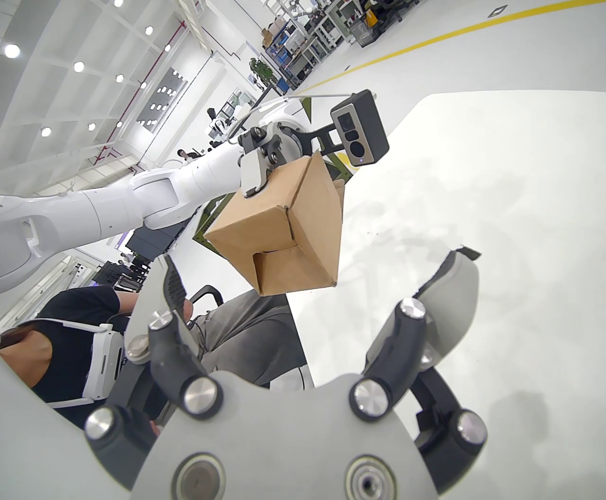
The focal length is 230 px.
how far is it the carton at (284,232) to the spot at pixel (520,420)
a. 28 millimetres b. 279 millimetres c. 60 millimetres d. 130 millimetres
b
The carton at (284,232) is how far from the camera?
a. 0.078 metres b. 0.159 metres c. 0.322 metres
b
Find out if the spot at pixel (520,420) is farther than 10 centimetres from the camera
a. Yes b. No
a
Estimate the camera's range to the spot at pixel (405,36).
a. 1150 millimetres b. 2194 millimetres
b
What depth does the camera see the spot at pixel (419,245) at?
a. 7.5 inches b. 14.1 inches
b
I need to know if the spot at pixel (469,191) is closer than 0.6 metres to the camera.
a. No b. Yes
b
